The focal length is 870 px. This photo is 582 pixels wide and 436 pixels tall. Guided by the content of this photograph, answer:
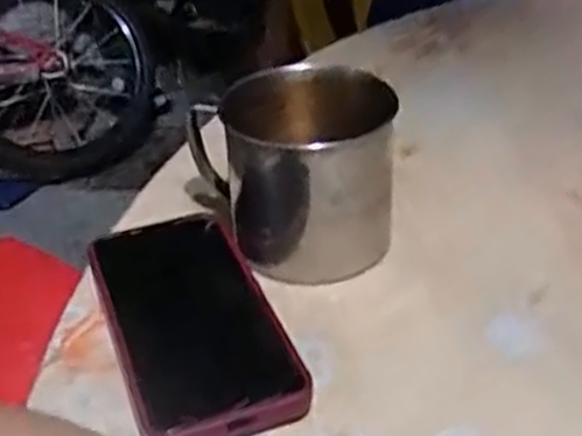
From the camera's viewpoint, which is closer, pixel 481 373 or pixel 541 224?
pixel 481 373

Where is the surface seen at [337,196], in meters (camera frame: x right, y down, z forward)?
(0.024, -0.011, 0.449)

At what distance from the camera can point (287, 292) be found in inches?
18.50

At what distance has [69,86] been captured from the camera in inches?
79.36

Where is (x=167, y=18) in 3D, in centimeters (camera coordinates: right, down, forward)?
(-35.5, -57.5, 246.9)

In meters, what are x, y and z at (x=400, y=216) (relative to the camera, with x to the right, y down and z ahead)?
(0.065, -0.001, 0.514)

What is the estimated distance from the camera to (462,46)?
2.417 feet

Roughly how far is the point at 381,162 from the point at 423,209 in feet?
0.288

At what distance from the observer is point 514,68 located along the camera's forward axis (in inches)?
29.81

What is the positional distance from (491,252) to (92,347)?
0.733ft

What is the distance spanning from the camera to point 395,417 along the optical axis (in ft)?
1.305

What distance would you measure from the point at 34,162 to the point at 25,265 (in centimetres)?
96.4

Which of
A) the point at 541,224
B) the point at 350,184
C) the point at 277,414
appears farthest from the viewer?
the point at 541,224

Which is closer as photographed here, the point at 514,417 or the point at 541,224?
the point at 514,417

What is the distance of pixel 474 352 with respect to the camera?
0.437 meters

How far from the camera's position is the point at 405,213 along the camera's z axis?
51.9 centimetres

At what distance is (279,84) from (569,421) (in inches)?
9.27

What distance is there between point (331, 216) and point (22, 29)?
1740 mm

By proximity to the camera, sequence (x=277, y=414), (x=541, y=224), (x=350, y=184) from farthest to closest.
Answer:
(x=541, y=224) > (x=350, y=184) > (x=277, y=414)

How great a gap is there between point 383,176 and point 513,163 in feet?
0.505

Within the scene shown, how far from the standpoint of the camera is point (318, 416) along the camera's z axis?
1.299ft

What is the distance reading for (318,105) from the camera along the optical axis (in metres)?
0.501
